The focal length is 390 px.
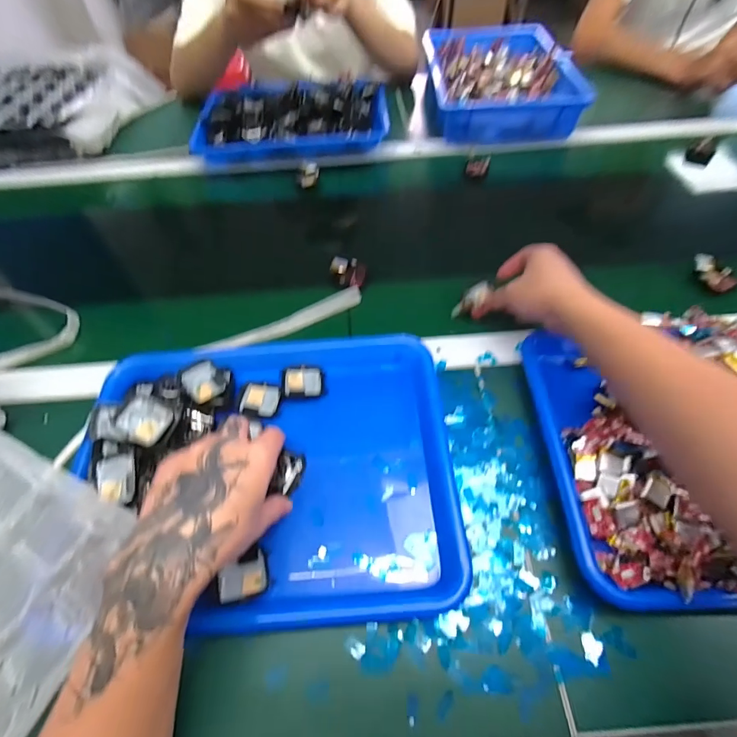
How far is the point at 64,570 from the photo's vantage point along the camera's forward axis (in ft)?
0.932

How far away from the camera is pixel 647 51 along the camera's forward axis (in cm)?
75.1

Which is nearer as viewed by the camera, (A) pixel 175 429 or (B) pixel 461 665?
(B) pixel 461 665

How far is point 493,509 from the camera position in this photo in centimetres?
34.5

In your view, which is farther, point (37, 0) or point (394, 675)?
point (37, 0)

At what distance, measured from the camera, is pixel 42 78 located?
2.360ft

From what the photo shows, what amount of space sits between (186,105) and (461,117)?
0.569 m

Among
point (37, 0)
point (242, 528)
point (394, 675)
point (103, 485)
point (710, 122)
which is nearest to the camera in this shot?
point (242, 528)

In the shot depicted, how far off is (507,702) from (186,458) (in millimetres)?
281

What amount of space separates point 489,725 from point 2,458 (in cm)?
39.2

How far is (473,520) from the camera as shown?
340 mm

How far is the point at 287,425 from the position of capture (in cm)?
39.0

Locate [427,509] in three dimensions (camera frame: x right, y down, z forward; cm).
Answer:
(5.1, 12.2, 34.1)

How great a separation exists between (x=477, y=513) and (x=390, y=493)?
0.077 metres

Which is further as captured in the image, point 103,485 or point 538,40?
point 538,40

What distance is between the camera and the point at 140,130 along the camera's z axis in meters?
0.755

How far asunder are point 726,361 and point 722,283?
20.5 cm

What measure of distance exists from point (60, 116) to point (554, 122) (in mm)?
805

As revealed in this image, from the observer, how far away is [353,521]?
0.343 m

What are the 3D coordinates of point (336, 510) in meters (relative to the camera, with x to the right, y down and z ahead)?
(-0.028, 0.125, 0.347)

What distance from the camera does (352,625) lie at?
30.1cm

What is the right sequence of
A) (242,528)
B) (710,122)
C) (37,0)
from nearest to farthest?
(242,528)
(710,122)
(37,0)

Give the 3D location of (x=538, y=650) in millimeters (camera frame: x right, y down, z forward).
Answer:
(125, 207, 289)
